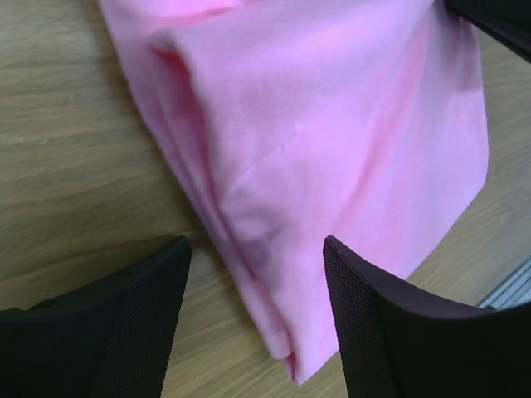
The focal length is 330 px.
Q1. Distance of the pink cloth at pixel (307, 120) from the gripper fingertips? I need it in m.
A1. 0.065 m

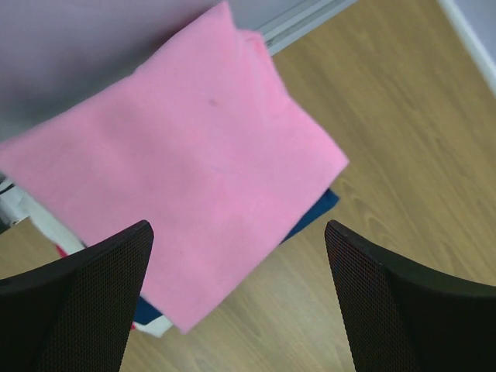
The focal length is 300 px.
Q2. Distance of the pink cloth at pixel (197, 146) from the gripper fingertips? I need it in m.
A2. 0.129 m

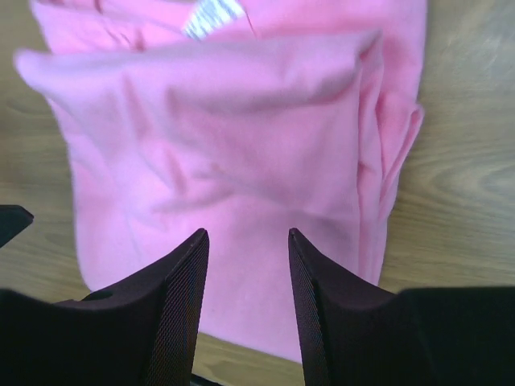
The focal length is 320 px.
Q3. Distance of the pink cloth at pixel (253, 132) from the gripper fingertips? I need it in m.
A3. 0.053 m

